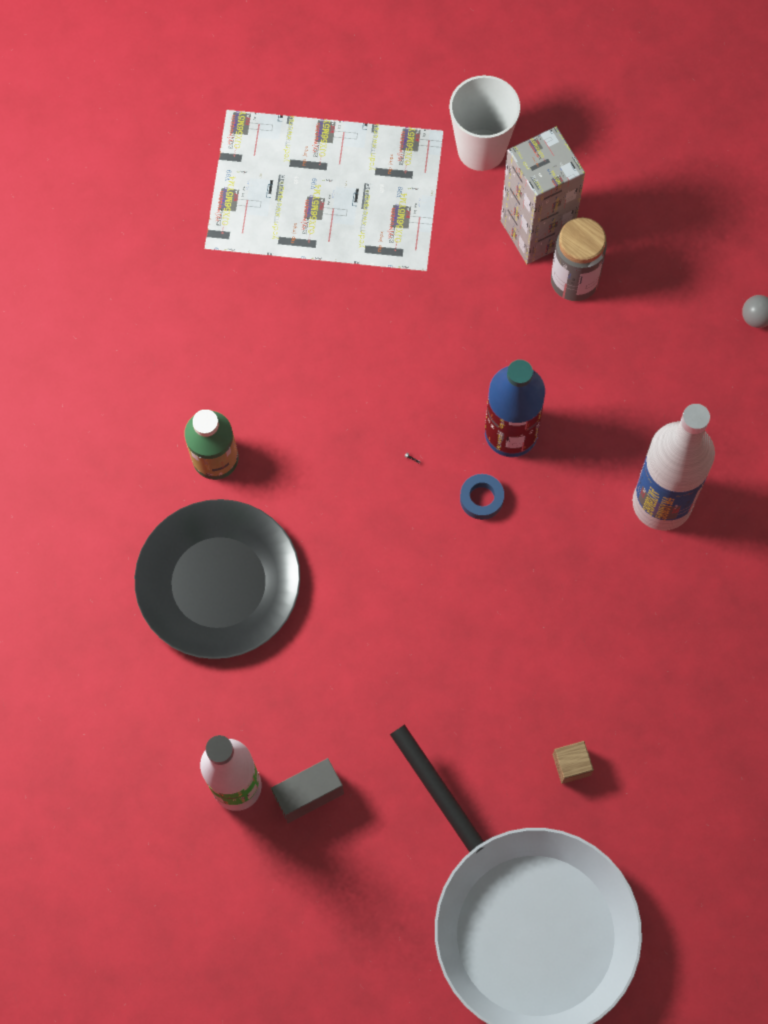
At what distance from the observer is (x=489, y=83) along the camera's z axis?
2511 millimetres

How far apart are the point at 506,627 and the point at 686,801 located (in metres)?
0.304

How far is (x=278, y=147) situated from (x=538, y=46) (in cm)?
38.8

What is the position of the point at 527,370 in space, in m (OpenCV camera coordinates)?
(0.170, -0.168, 2.272)

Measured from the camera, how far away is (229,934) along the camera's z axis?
7.454 feet

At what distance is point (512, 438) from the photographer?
239.1 cm

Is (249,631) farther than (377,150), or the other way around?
(377,150)

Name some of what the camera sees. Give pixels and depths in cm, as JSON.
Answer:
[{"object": "box", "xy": [540, 193], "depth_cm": 235.8}, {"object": "ball", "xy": [756, 311], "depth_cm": 247.2}]

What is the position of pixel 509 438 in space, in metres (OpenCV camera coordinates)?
(0.157, -0.092, 2.392)

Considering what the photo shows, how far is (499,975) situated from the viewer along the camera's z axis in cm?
224.9

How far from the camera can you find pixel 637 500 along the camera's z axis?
2397 mm

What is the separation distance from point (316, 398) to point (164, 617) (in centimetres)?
35.0

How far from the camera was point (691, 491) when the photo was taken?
228.8cm

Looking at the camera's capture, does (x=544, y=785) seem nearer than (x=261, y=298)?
Yes

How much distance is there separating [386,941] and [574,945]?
22.2 cm

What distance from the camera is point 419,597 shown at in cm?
239.9

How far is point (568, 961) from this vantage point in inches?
88.72

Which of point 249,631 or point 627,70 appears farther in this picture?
point 627,70
